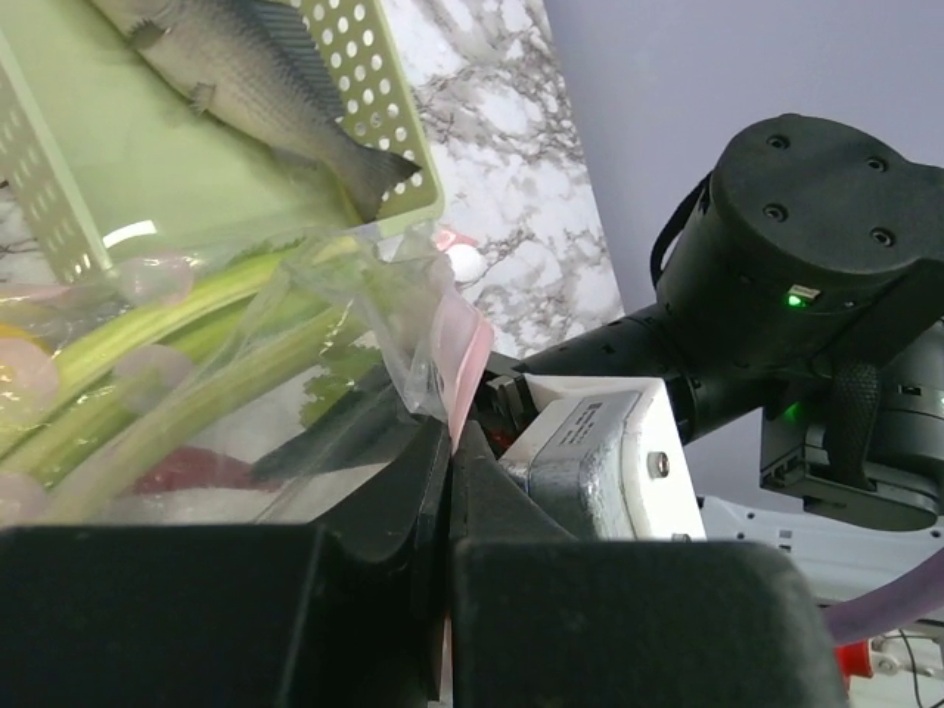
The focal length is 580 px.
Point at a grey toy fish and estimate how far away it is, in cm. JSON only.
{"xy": [241, 58], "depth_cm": 31.4}
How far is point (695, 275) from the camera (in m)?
0.176
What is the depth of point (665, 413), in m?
0.128
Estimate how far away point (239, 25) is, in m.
0.312
